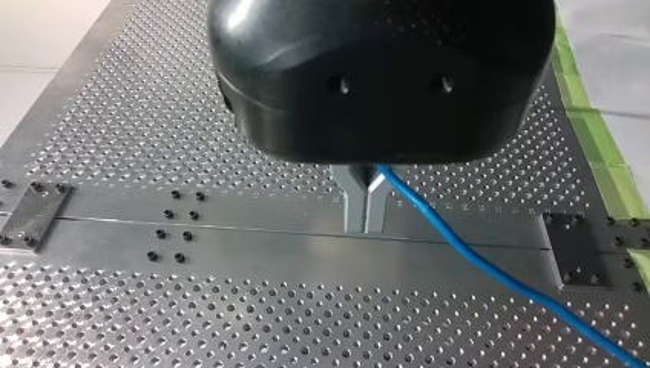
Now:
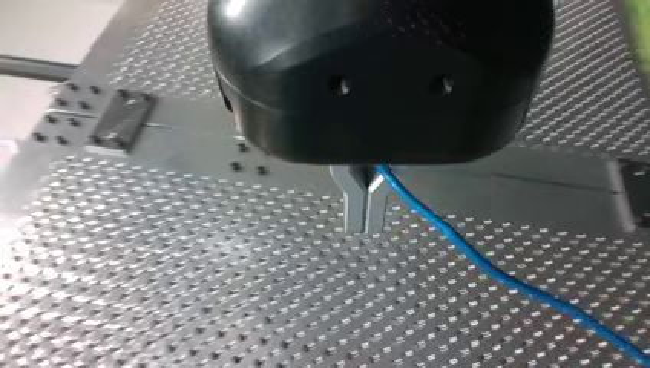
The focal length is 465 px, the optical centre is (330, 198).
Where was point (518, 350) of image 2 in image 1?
out of view
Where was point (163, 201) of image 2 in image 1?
[74, 303]
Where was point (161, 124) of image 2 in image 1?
[76, 217]
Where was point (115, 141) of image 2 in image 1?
[24, 240]
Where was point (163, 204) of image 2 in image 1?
[73, 306]
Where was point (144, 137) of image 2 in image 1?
[57, 232]
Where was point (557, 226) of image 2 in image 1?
[489, 291]
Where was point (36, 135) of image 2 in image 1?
out of view
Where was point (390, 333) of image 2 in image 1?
out of view
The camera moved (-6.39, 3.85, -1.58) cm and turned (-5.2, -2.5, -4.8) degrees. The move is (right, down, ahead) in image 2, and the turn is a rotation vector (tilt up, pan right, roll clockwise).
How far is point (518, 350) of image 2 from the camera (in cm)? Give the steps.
In image 1: out of view, so can't triangulate
Depth by eye ~ 43.1 cm
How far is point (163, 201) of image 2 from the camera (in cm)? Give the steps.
In image 1: (74, 303)
Lens distortion: small
With the camera's turn undone = (74, 303) rotated by (5.2, 2.5, 4.8) degrees = (97, 238)
Shift in x = 97 - 163 = -66 px
Pixels from centre = 97 - 330 = -233 px
Depth = (focal length * move right - pixels from centre * move ahead) / shift = (465 * (-6.39) - (-233) * (-1.58)) / (-66) = (-2971.35 - 368.14) / (-66) = -3339.49 / (-66) = 50.6 cm
